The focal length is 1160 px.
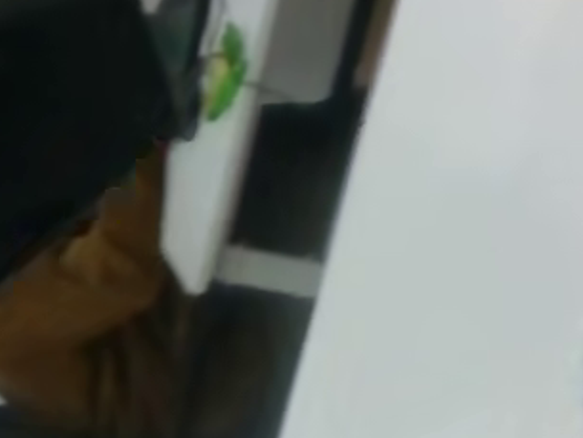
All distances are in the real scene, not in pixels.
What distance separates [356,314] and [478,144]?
0.131 m

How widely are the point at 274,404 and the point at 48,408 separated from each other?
16.20 inches

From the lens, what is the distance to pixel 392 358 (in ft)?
1.870

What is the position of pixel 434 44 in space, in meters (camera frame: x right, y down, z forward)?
(0.073, -0.088, 0.609)

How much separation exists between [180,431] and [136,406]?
9.1 centimetres

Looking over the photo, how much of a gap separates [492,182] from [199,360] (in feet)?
5.053

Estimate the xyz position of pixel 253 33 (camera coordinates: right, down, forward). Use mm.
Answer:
(-51, -245, 1572)

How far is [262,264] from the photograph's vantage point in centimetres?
161.0

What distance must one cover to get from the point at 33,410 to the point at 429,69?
1644 mm

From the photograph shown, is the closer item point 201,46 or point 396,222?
point 396,222

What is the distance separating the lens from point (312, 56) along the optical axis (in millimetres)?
3503

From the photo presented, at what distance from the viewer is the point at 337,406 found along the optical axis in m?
0.627

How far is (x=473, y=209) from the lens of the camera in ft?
1.730

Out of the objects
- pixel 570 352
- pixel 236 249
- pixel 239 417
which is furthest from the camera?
pixel 239 417

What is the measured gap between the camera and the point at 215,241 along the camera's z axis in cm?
158.9

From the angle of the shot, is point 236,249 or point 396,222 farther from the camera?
point 236,249

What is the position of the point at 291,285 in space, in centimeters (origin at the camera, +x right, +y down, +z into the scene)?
(0.0, 9.3, 162.4)

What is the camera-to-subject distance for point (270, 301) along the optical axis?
2017 millimetres

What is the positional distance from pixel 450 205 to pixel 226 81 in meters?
1.060

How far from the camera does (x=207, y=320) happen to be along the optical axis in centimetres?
199.2

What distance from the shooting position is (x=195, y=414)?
2.054 m

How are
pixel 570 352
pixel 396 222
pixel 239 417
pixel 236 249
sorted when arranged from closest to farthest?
1. pixel 570 352
2. pixel 396 222
3. pixel 236 249
4. pixel 239 417

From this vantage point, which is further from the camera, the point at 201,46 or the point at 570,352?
the point at 201,46
